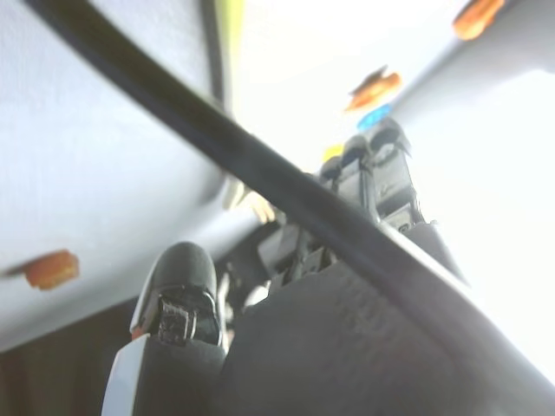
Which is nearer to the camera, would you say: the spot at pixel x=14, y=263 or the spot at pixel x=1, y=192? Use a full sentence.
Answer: Between the spot at pixel x=1, y=192 and the spot at pixel x=14, y=263, the nearer to the camera turns out to be the spot at pixel x=1, y=192.
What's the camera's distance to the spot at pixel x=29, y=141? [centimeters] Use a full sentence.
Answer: The depth of the spot at pixel x=29, y=141 is 16.0 centimeters.
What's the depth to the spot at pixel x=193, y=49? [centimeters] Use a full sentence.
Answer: Seen from the camera, the spot at pixel x=193, y=49 lies at a depth of 16.5 centimeters.
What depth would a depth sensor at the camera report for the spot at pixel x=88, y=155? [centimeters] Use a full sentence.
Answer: From the viewpoint of this photo, the spot at pixel x=88, y=155 is 19.7 centimeters away.
